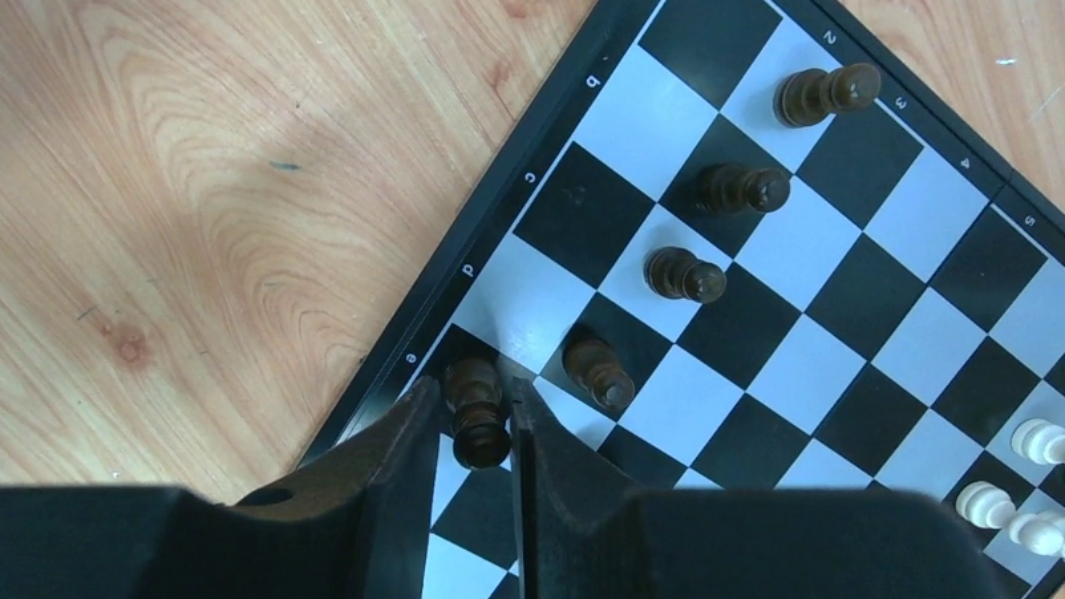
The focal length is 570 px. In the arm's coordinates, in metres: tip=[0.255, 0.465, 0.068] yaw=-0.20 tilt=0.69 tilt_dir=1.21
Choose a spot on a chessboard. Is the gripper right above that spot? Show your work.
Chessboard: at (855, 377)
Spot straight below the gripper: (474, 390)
Gap right in the image ≈ 0.133 m
Gap up in the image ≈ -0.009 m, after correcting for the viewing angle (in raw pixels, the point is above the landing spot)
Image right, in the arm's axes = (cos(yaw), sin(yaw)) = (cos(-0.20), sin(-0.20)) = (0.980, -0.199)
Image up, in the arm's axes = (-sin(yaw), cos(yaw)) = (0.199, 0.980)
Move = gap right · image right + gap up · image up = 0.133 · (0.980, -0.199) + (-0.009) · (0.199, 0.980) = (0.129, -0.035) m
Target = tip + move = (0.255, 0.465) + (0.129, -0.035) = (0.384, 0.430) m
Length of the move = √(0.129² + (-0.035)²) = 0.134 m
Lined up (within 0.02 m)? 0.134 ≥ 0.02, so no
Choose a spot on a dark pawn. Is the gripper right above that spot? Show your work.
Dark pawn: at (817, 93)
Spot straight below the gripper: (474, 390)
Gap right in the image ≈ 0.094 m
Gap up in the image ≈ 0.078 m
Image right, in the arm's axes = (cos(yaw), sin(yaw)) = (cos(-0.20), sin(-0.20)) = (0.980, -0.199)
Image up, in the arm's axes = (-sin(yaw), cos(yaw)) = (0.199, 0.980)
Move = gap right · image right + gap up · image up = 0.094 · (0.980, -0.199) + 0.078 · (0.199, 0.980) = (0.108, 0.058) m
Target = tip + move = (0.255, 0.465) + (0.108, 0.058) = (0.363, 0.523) m
Length of the move = √(0.108² + 0.058²) = 0.123 m
Lined up (within 0.02 m)? 0.123 ≥ 0.02, so no
